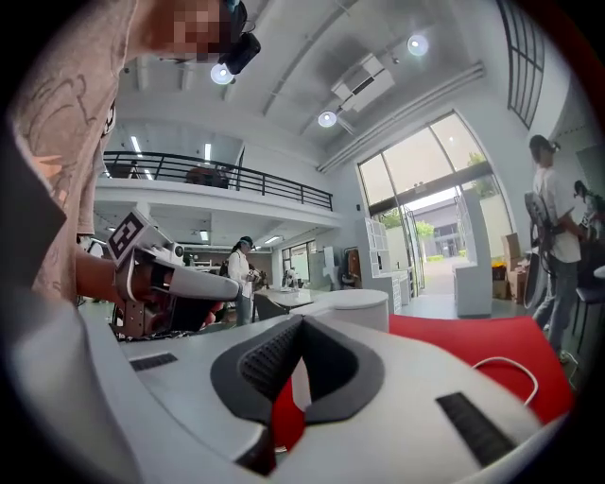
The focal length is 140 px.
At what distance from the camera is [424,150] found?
250.5cm

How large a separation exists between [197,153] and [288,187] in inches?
142.68

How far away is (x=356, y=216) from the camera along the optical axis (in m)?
3.822

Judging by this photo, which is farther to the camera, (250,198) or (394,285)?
(250,198)

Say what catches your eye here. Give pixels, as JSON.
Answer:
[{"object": "kettle", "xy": [364, 307]}]

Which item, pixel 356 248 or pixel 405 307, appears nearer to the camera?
pixel 405 307

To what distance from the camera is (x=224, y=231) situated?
396.5 centimetres

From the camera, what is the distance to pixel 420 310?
188.1 cm

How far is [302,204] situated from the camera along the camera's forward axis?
3541mm

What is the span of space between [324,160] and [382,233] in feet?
11.109

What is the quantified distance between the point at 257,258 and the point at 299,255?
1892mm

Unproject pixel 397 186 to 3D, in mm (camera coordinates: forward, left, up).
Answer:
(3193, -2451, 1429)

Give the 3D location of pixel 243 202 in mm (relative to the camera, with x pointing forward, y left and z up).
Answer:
(2757, 1246, 797)

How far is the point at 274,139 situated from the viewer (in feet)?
12.013

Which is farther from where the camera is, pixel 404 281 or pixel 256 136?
pixel 256 136

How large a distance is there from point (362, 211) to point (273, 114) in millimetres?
3850

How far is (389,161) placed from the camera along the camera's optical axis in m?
3.333

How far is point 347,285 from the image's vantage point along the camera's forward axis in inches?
133.48
